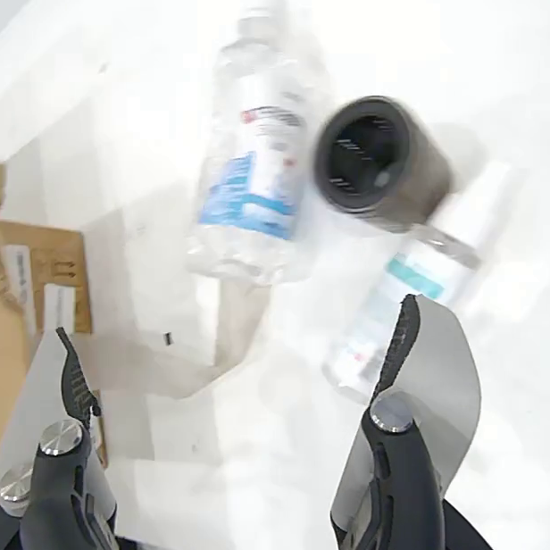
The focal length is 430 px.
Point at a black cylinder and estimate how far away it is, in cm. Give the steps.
Location: (404, 182)
Endpoints: (338, 209), (421, 126)
Apparent size = sqrt((421 - 338)^2 + (209 - 126)^2) = 117 px
Real size: about 5.0 cm
Distance from the camera = focal length * real size / apparent size = 430 * 5.0 / 117 = 18.4 cm
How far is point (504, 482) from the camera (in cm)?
22.1
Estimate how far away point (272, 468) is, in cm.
30.5
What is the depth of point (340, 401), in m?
0.28
